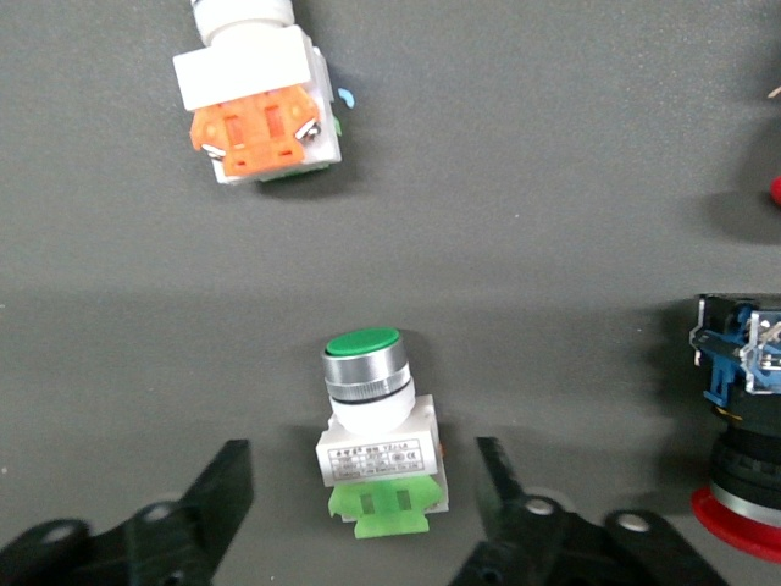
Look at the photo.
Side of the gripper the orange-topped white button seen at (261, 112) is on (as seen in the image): left
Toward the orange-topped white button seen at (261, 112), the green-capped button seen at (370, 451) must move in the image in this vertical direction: up.
